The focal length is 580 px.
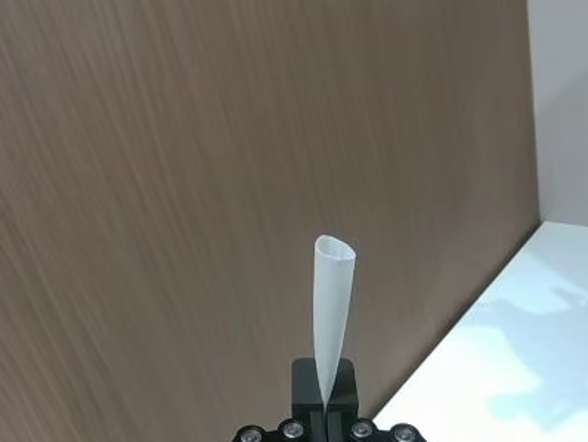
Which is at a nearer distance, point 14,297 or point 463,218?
point 14,297

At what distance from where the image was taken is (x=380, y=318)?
50.1cm

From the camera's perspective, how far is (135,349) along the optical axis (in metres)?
0.324

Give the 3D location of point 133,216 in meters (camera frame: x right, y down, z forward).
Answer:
(-0.086, -0.002, 0.314)

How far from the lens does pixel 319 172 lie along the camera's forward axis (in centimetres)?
41.8

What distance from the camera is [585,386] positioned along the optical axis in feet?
1.578

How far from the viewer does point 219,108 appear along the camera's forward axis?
0.346 meters

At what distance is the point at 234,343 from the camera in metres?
0.379

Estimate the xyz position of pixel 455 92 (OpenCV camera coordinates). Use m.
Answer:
(0.149, -0.118, 0.538)

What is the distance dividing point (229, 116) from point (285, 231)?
91 mm

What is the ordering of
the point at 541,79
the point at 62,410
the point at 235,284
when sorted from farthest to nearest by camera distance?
the point at 541,79
the point at 235,284
the point at 62,410

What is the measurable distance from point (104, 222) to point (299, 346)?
0.613 ft

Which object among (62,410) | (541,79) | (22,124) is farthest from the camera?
(541,79)

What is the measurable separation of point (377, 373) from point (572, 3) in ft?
1.375

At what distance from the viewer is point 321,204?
42.4cm

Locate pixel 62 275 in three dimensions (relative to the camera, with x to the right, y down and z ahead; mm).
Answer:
(-115, 27, 288)

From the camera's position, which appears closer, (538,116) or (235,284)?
(235,284)

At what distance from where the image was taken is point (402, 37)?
1.531 feet

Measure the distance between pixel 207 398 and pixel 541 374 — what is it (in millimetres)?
309

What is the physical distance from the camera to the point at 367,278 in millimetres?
480

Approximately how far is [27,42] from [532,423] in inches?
17.47

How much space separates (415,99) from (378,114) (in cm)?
5.2
